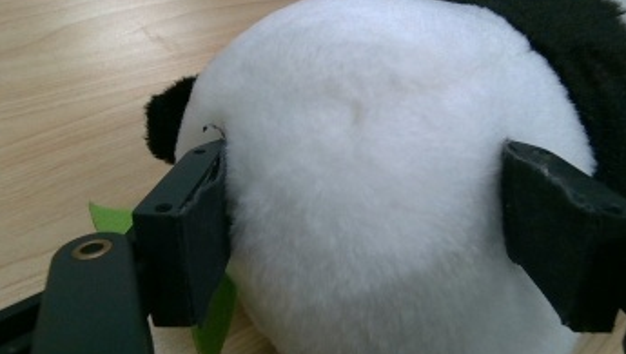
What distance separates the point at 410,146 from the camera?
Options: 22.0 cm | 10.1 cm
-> 10.1 cm
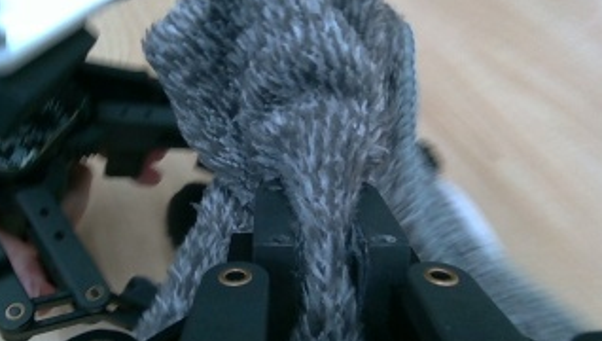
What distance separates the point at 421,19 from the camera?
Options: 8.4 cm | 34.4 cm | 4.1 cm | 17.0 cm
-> 34.4 cm
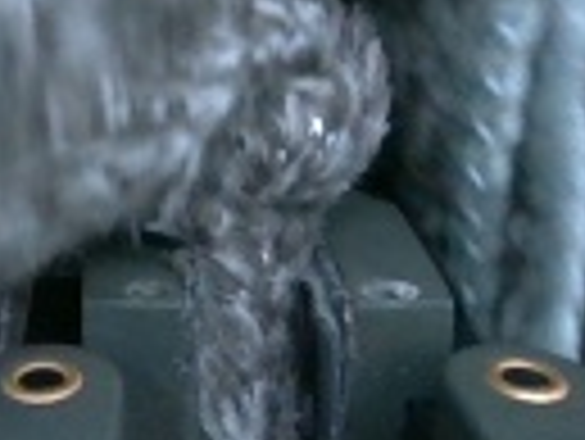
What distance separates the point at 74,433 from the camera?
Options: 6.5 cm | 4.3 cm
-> 6.5 cm
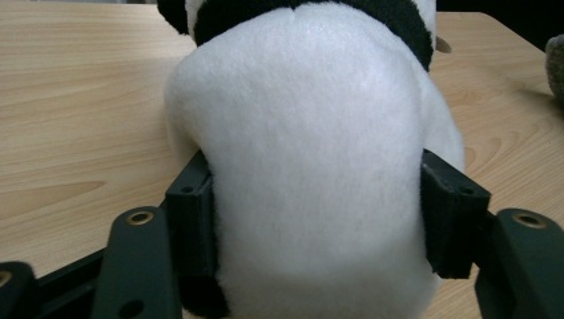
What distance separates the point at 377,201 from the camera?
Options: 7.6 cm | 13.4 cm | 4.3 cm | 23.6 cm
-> 7.6 cm
